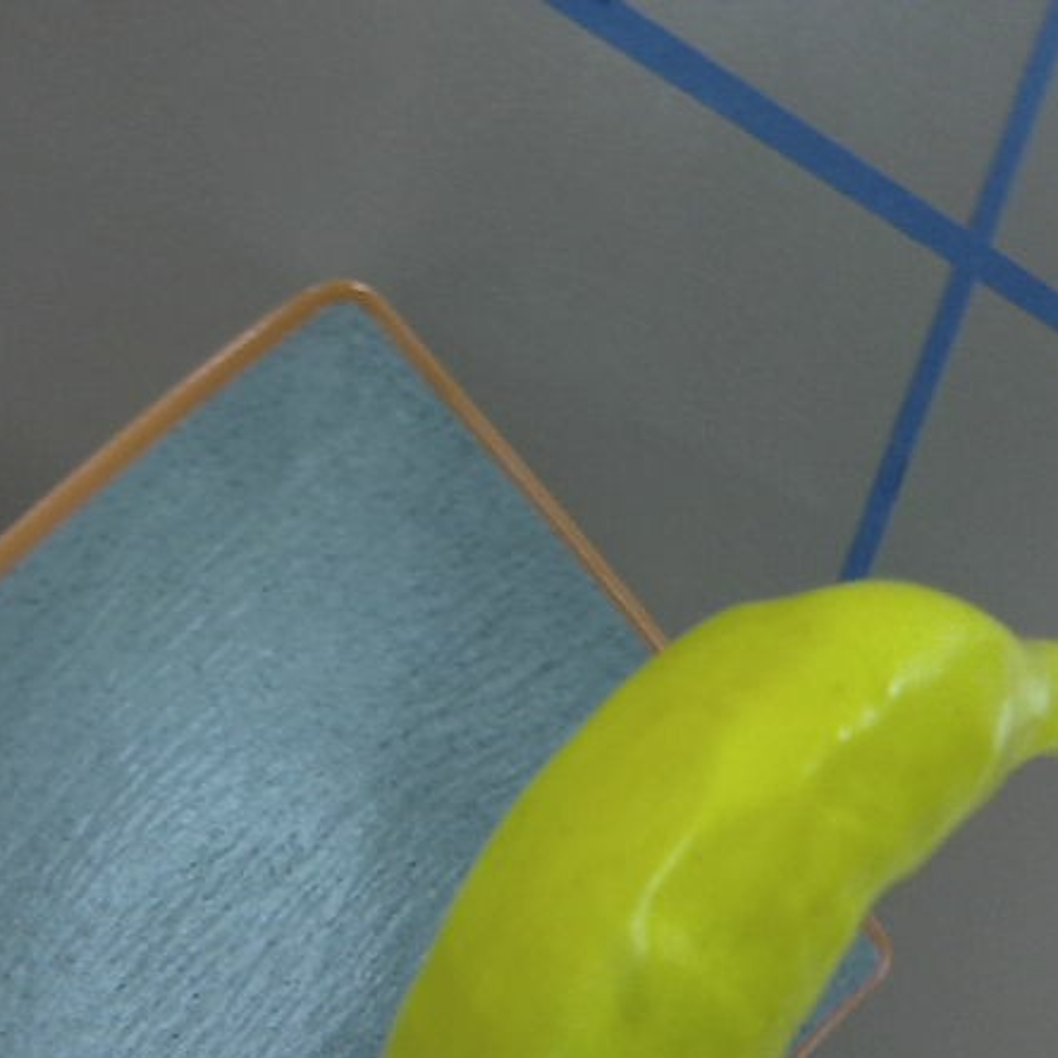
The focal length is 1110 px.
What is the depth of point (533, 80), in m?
0.255
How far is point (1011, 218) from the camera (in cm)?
32.0
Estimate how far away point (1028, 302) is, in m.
0.328
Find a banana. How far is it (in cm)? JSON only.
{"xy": [648, 930], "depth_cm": 15.4}
